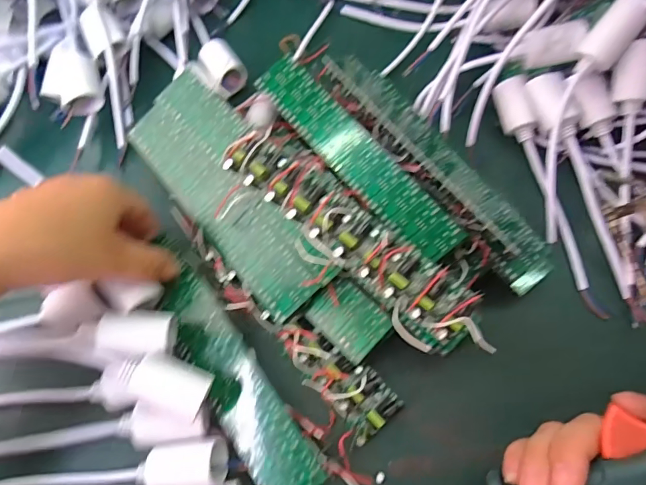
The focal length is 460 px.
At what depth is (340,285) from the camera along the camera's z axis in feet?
1.035

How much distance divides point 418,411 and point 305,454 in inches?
3.21

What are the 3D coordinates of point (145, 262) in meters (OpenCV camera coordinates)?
(-0.113, 0.013, 0.290)

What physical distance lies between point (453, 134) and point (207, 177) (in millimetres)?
226

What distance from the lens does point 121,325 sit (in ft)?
0.921

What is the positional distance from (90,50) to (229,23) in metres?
0.134

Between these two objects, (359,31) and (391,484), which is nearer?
(391,484)

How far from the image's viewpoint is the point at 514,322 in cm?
32.9

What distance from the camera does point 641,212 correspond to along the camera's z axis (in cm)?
24.2

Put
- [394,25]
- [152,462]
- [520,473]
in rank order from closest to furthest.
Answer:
[520,473] < [152,462] < [394,25]

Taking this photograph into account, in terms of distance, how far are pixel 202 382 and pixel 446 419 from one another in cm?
16.2

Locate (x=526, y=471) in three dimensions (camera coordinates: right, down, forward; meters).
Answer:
(0.108, 0.122, 0.243)

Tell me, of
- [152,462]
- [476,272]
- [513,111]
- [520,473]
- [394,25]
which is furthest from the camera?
[394,25]

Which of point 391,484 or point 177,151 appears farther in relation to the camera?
point 177,151

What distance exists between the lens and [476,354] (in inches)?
12.73

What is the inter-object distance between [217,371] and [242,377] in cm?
1.7

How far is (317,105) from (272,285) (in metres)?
0.146

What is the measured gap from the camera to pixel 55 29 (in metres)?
0.406

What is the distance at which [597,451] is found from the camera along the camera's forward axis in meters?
0.239

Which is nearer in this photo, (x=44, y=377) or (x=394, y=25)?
(x=44, y=377)

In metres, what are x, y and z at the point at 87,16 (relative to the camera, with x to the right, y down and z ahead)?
(-0.204, -0.196, 0.396)

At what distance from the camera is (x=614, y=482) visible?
0.226 m

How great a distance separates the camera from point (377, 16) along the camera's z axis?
1.514 ft
